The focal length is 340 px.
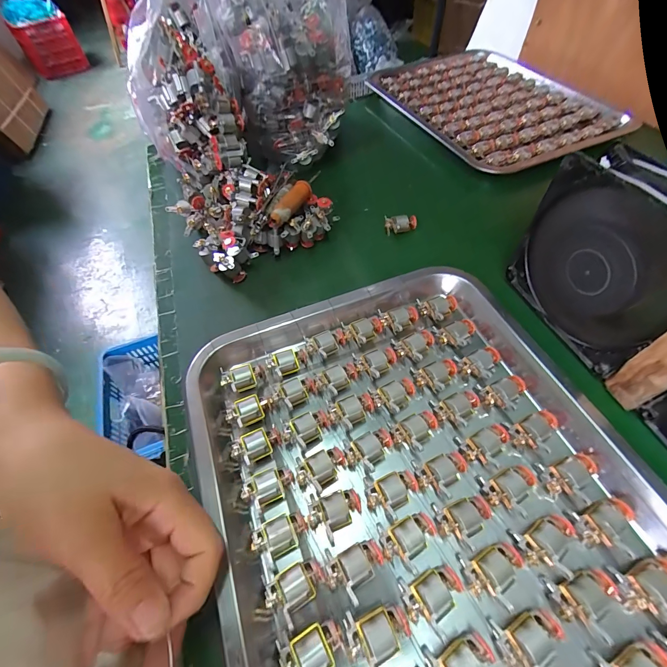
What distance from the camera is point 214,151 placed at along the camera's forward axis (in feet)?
1.17

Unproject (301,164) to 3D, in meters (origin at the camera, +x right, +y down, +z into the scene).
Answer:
(-0.042, -0.217, 0.439)

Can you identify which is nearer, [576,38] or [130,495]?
[130,495]

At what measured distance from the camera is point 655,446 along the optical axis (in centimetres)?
24.0

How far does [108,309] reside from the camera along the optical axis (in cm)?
138.9

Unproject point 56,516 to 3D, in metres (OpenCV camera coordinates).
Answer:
(-0.115, 0.076, 0.142)

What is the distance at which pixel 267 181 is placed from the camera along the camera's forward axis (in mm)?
372

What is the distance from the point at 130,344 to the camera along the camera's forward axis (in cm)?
97.5

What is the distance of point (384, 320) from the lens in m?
0.29

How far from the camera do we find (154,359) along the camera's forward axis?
41.12 inches

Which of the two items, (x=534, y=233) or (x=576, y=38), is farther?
(x=576, y=38)

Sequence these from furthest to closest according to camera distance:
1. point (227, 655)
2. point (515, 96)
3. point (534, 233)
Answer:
point (515, 96) > point (534, 233) > point (227, 655)

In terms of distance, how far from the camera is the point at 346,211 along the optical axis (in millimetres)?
401

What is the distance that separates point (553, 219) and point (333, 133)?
288mm

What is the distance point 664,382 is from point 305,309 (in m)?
0.25

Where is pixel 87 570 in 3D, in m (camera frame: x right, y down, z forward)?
(-0.102, 0.099, 0.142)

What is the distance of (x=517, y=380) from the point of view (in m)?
0.26

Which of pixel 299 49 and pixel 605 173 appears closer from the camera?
pixel 605 173

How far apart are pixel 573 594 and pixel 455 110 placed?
1.867 ft

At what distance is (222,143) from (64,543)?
0.34m

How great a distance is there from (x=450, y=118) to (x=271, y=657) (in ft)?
1.99

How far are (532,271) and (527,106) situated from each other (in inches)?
14.08

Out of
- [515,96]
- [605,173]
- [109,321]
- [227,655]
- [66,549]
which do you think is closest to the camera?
[66,549]
